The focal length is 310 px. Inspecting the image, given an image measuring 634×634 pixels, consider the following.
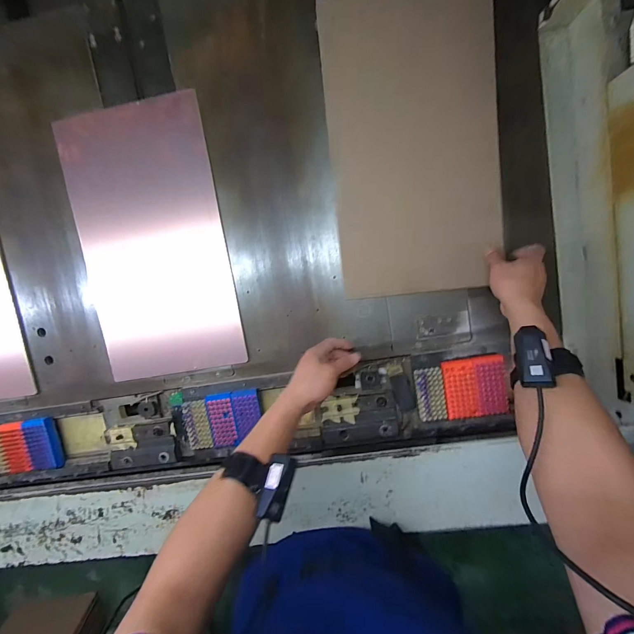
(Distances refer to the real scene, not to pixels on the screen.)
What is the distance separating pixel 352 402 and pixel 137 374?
45.1 centimetres

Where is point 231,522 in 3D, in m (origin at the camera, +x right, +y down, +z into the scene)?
(-0.094, 0.224, 0.334)

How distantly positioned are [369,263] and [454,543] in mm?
1594

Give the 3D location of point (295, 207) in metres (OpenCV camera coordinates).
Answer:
(-0.041, -0.205, 0.575)

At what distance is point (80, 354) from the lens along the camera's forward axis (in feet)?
2.12

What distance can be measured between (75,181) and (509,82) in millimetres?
797

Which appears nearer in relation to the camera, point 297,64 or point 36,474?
point 297,64

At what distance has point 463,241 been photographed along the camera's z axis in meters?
0.56

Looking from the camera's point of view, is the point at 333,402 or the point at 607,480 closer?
the point at 607,480

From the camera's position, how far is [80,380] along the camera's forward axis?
652 millimetres

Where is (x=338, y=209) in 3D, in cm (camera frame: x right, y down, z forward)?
(4.0, -20.0, 56.8)

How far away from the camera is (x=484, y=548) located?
4.624 feet

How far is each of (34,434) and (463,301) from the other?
93.4 cm

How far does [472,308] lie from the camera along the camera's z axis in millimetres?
574

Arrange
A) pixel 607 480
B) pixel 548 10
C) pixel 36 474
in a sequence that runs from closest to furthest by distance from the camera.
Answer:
1. pixel 607 480
2. pixel 548 10
3. pixel 36 474

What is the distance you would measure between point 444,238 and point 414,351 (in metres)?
0.22

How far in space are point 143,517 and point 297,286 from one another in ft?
1.87

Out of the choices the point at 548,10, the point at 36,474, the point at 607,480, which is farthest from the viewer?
the point at 36,474

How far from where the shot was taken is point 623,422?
1.742ft

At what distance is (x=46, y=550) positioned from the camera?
658mm

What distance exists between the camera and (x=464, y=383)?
0.57m

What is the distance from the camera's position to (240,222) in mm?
582
